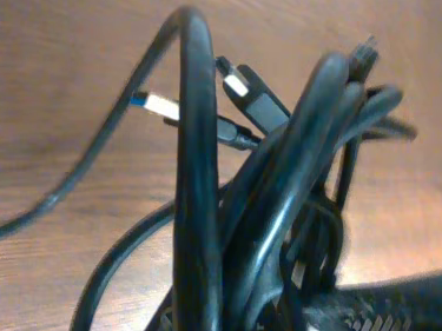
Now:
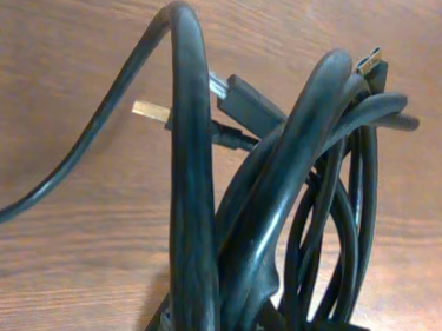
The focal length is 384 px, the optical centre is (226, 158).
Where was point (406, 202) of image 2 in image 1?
[372, 153]
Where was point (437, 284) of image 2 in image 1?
[398, 227]
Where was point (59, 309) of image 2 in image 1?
[54, 255]
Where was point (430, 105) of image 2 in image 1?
[397, 61]
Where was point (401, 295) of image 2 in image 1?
[366, 237]
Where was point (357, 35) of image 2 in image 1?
out of view
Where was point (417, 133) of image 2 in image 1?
hidden
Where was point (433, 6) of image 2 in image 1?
out of view
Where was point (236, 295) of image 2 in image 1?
on the gripper
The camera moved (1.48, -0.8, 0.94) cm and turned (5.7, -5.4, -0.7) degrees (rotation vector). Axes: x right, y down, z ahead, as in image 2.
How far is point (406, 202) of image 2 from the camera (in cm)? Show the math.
Same point in image 1: (372, 153)
Lens distortion: small
Without the rotation = (372, 153) rotated by (-5.7, 5.4, 0.7) degrees = (416, 194)
Parallax in x = 416 − 406 = 10 px
Pixels from centre = 416 − 226 = 190 px
Depth = (focal length × move right − pixels from centre × move ahead) / parallax = (384 × 1.48 − 190 × 0.94) / 10 = (568.32 − 178.6) / 10 = 389.72 / 10 = 39.0 cm
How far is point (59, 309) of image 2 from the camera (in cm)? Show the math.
Same point in image 1: (54, 255)
Lens distortion: small
Without the rotation = (54, 255) rotated by (-5.7, 5.4, 0.7) degrees = (90, 290)
Parallax in x = 90 − 59 = 31 px
Pixels from centre = 90 − 226 = -136 px
Depth = (focal length × move right − pixels from centre × move ahead) / parallax = (384 × 1.48 − (-136) × 0.94) / 31 = (568.32 − (-127.84)) / 31 = 696.16 / 31 = 22.5 cm
